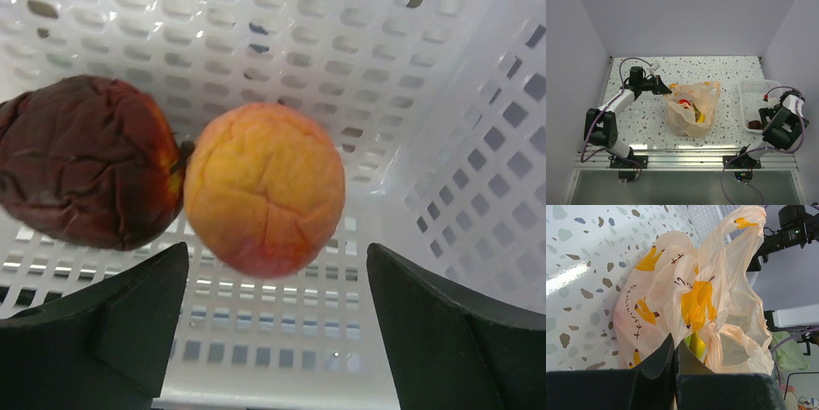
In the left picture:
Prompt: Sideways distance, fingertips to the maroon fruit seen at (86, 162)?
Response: 6.1 cm to the left

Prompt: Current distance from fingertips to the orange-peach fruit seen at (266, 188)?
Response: 4.3 cm

